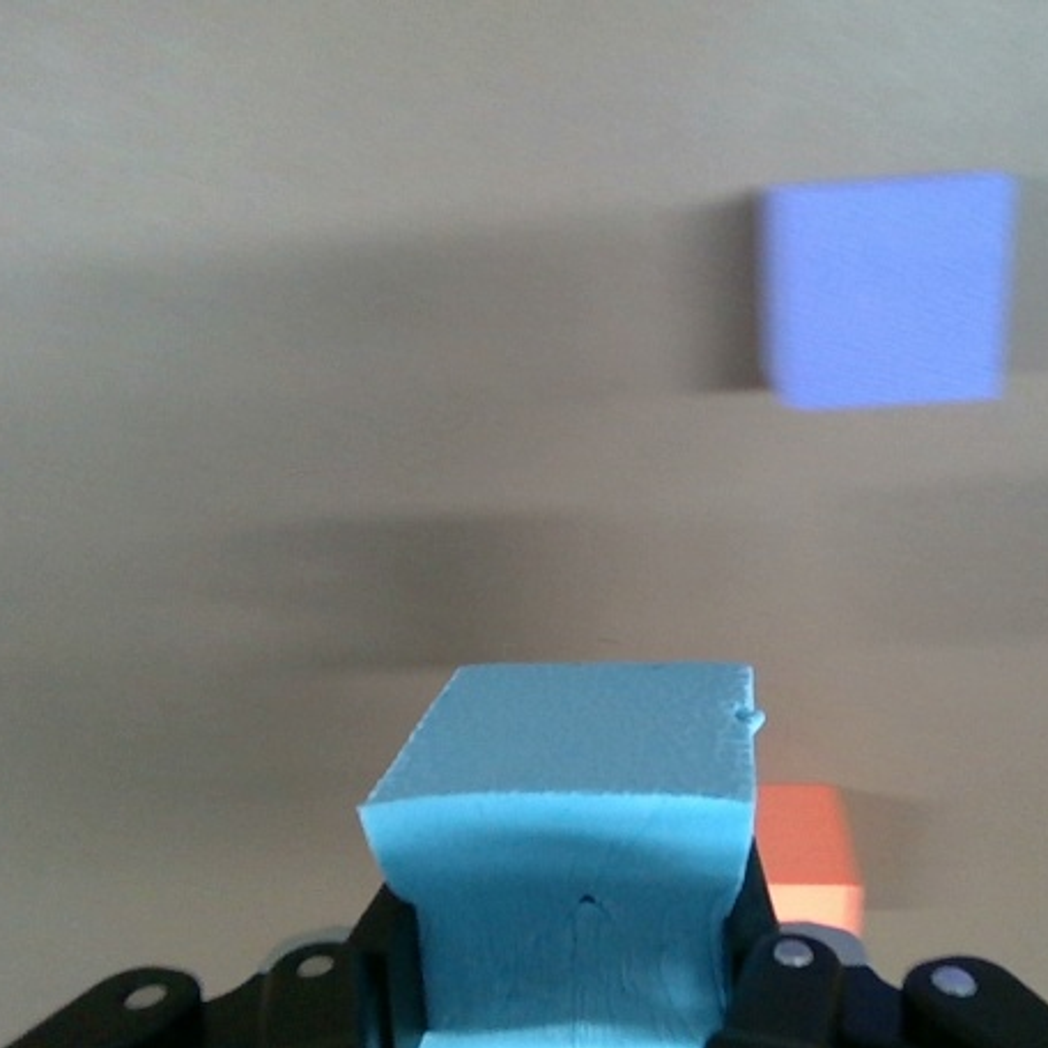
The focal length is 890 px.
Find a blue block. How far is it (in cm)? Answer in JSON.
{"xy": [888, 274], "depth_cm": 23.0}
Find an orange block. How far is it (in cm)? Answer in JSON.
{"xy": [805, 844], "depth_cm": 35.2}
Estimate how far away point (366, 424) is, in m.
0.317
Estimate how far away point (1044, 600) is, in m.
0.332
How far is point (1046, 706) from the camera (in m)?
0.350
